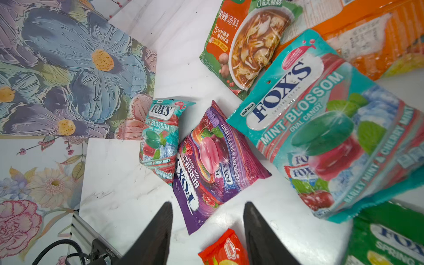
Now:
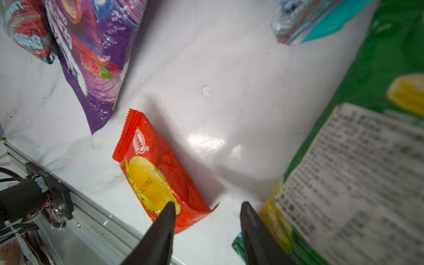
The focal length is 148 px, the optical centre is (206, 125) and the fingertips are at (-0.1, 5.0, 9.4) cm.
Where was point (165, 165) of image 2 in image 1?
out of view
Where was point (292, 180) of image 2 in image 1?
out of view
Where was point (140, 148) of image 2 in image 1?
[232, 255]
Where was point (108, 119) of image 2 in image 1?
[201, 225]
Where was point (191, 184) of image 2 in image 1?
out of view
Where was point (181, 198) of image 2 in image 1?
out of view
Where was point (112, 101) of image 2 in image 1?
[209, 216]
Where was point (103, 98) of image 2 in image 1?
[205, 215]
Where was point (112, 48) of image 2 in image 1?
[226, 197]
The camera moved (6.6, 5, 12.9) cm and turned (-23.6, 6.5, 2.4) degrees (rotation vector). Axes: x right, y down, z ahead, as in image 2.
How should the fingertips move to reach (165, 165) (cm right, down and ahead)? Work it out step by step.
In image 1: out of view, so can't triangulate
Depth by eye ≈ 11.4 cm
Right of the camera ≈ -3.2 cm
Down from the camera ≈ 2.9 cm
From the fingertips = (right, down, depth) − fingertips = (-3.2, 2.9, 11.4) − (-0.1, 5.0, 9.4) = (-3.1, -2.1, 2.0) cm
Would closing now pinch that exact spot? no
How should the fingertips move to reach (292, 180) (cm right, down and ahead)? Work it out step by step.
In image 1: out of view, so can't triangulate
Depth by eye ≈ 7.6 cm
Right of the camera = (x − centre x) × depth / focal length = (292 − 206) × 7.6 / 148 = 4.4 cm
Down from the camera = (y − centre y) × depth / focal length = (180 − 125) × 7.6 / 148 = 2.8 cm
From the fingertips = (right, down, depth) − fingertips = (4.4, 2.8, 7.6) − (-0.1, 5.0, 9.4) = (4.5, -2.2, -1.8) cm
Would closing now pinch that exact spot? no
